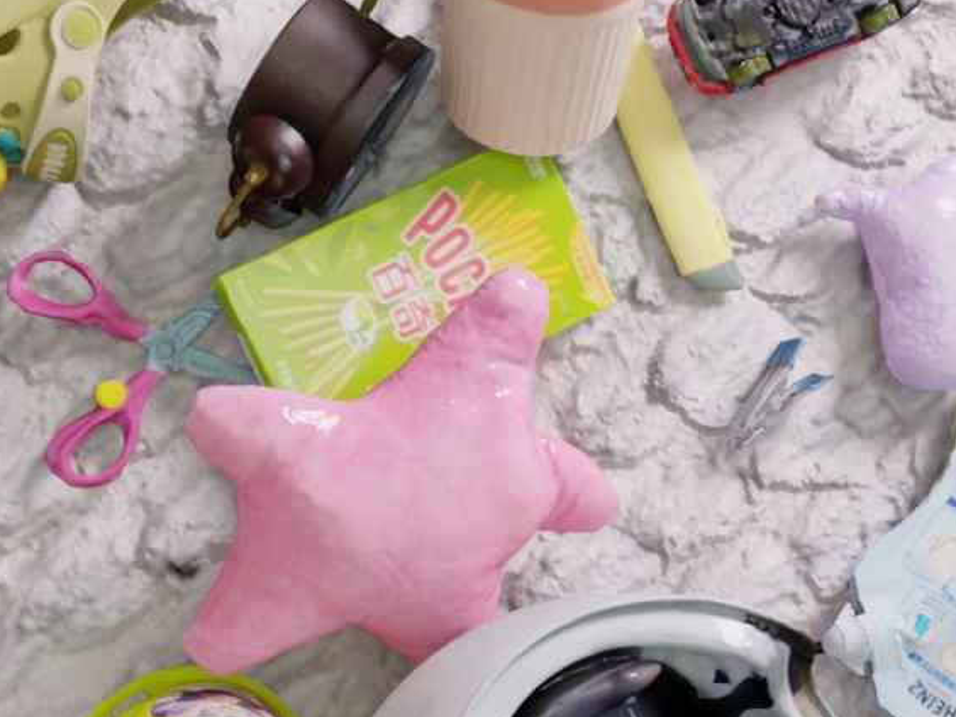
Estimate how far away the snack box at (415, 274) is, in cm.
67.0
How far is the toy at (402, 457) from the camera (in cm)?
63.6
